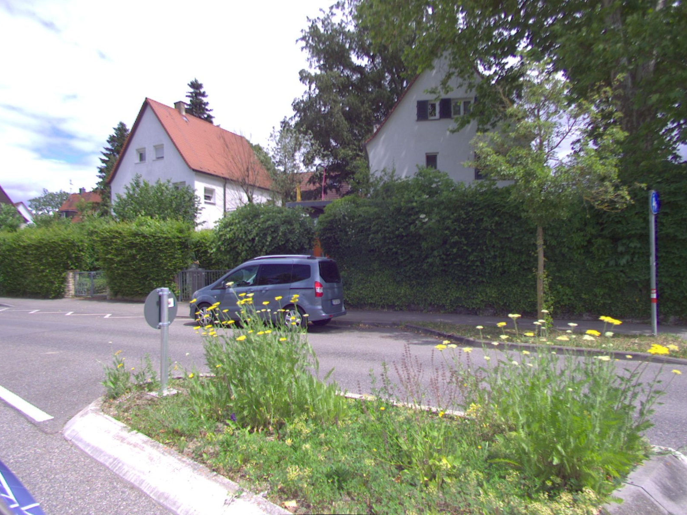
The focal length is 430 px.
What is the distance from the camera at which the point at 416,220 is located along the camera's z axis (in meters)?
11.9

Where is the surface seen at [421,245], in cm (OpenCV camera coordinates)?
(218, -32, 1207)

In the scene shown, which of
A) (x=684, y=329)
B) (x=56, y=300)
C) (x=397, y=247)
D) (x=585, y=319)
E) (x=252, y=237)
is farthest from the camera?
(x=56, y=300)

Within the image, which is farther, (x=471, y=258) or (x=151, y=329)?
(x=471, y=258)

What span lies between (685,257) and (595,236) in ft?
5.75

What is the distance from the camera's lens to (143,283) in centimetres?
1699

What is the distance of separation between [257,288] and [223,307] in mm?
1042

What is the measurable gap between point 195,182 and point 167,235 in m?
10.1

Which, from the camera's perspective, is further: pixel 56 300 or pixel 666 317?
pixel 56 300

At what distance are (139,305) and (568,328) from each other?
14729 mm

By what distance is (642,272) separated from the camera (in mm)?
9964

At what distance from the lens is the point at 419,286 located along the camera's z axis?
40.3 feet

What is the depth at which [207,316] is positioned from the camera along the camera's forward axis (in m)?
10.6

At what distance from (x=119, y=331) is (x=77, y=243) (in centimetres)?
1189

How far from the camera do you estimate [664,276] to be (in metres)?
9.76

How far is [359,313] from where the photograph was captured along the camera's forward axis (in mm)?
12450

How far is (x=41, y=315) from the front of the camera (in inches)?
556

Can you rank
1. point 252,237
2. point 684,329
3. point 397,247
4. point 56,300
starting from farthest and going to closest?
point 56,300 → point 252,237 → point 397,247 → point 684,329

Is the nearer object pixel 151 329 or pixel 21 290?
pixel 151 329

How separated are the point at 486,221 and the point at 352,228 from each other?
12.5 feet

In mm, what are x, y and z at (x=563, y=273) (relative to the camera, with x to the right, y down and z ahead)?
(5465, 392, 10733)

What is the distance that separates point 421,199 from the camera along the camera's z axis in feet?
38.5

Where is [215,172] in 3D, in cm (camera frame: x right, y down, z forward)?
(-824, -533, 2742)
